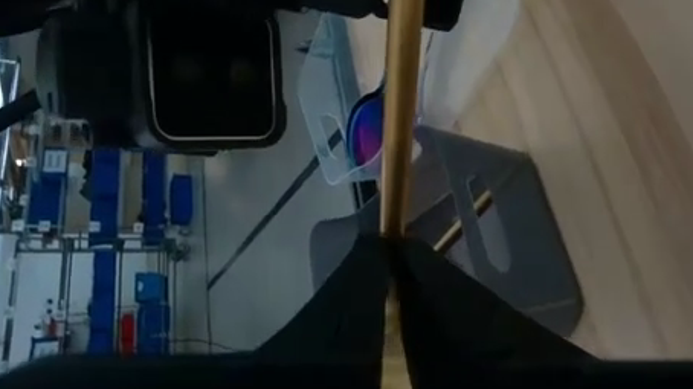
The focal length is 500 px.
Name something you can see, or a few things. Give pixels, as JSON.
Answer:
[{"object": "clear bin", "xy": [319, 98]}]

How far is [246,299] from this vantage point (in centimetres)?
366.9

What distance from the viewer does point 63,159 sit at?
4.654 metres

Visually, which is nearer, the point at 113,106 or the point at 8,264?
the point at 113,106

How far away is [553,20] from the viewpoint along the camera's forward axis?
0.306m

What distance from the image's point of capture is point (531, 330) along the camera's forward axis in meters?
0.065

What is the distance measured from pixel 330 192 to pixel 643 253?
2.312 meters

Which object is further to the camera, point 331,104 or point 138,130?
point 331,104

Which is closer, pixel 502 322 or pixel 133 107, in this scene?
pixel 502 322

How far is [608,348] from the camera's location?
26.7cm

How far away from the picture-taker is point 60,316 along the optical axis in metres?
4.446

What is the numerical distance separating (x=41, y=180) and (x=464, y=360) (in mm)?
5293

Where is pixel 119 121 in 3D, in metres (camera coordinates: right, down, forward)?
(-0.070, -0.023, 0.153)

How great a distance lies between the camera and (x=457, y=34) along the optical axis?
38.9 centimetres

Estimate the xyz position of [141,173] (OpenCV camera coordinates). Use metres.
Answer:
(-2.055, -0.217, 4.961)

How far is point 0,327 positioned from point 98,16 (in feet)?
17.645

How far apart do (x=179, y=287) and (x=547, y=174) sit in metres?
4.972

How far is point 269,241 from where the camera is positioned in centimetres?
331.0
